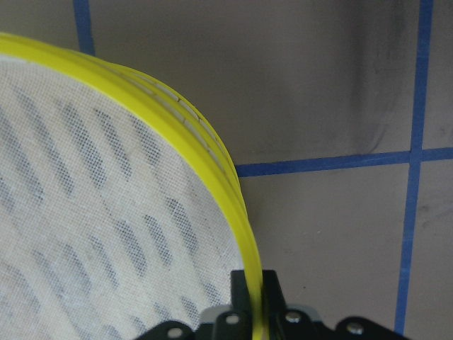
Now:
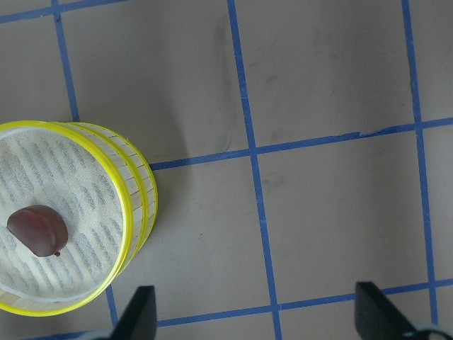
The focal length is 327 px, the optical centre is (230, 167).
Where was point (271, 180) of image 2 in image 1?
[433, 207]
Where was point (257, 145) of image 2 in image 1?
[424, 146]
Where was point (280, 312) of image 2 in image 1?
out of view
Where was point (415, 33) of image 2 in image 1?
out of view
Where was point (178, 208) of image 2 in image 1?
[270, 244]
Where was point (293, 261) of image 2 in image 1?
[435, 328]
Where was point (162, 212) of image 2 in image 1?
hidden
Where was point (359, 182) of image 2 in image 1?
out of view
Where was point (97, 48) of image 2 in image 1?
out of view
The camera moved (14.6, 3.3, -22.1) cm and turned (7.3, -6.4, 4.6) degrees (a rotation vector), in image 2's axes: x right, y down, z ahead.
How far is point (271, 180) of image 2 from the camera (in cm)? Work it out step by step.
In image 1: (433, 207)
Lens distortion: small
Without the rotation = (433, 207) rotated by (-7.3, 6.4, -4.6) degrees = (498, 235)
Parallax in x = 498 - 271 = 227 px
Pixels from centre = 498 - 230 = 268 px
Depth = (focal length * move right - pixels from centre * move ahead) / parallax = (327 * 14.6 - 268 * (-22.1)) / 227 = (4774.2 - (-5922.8)) / 227 = 10697 / 227 = 47.1 cm
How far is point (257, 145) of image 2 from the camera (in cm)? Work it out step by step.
In image 1: (424, 146)
Lens distortion: small
Without the rotation = (424, 146) rotated by (-7.3, 6.4, -4.6) degrees = (476, 170)
Parallax in x = 476 - 257 = 219 px
Pixels from centre = 476 - 230 = 246 px
Depth = (focal length * move right - pixels from centre * move ahead) / parallax = (327 * 14.6 - 246 * (-22.1)) / 219 = (4774.2 - (-5436.6)) / 219 = 10210.8 / 219 = 46.6 cm
